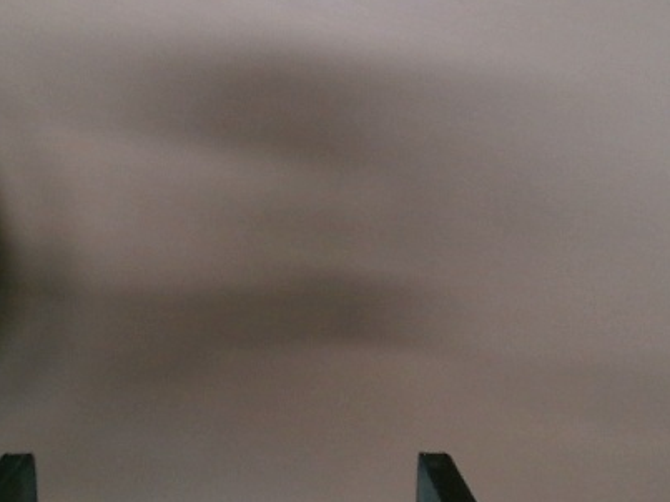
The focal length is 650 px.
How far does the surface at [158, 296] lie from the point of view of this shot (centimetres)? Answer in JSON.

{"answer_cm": 26}

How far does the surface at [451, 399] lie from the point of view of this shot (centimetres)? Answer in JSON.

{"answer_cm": 29}

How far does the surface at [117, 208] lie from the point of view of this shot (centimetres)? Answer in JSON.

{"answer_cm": 25}

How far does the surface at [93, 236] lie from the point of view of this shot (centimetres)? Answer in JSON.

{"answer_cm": 25}

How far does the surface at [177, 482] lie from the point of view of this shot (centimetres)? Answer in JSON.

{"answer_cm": 30}

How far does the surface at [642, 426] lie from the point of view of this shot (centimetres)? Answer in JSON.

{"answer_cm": 30}

